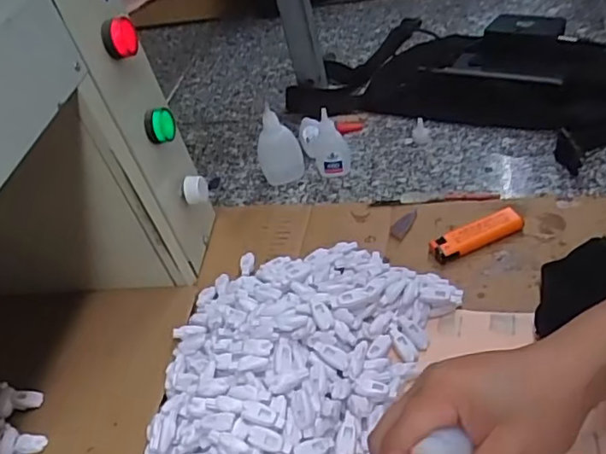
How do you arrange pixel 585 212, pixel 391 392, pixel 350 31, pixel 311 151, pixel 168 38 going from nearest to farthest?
pixel 391 392 < pixel 585 212 < pixel 311 151 < pixel 350 31 < pixel 168 38

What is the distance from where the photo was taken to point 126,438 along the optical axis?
1.394 ft

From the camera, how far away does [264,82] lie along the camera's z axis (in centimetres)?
77.8

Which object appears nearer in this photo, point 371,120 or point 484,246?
point 484,246

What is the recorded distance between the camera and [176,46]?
0.897m

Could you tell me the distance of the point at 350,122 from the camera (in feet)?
2.191

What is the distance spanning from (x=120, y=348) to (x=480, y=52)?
472 mm

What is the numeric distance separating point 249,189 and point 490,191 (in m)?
0.245

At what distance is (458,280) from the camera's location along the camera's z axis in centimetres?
47.8

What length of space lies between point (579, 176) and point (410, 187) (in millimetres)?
151

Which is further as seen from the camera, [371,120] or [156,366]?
[371,120]

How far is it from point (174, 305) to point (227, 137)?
0.273 meters

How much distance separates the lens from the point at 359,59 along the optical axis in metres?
0.765

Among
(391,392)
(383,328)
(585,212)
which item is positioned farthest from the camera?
(585,212)

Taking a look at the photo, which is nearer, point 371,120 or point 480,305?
point 480,305

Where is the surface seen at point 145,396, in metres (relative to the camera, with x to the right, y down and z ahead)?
(-0.118, 0.127, 0.445)

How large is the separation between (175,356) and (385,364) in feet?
0.529

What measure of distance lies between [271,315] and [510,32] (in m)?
0.392

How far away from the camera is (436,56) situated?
0.680m

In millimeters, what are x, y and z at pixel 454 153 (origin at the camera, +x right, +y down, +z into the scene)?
(153, -75, 601)

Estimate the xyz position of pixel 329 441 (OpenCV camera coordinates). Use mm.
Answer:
(17, 139, 383)

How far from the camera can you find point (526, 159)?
57.1 cm

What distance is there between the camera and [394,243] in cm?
52.7
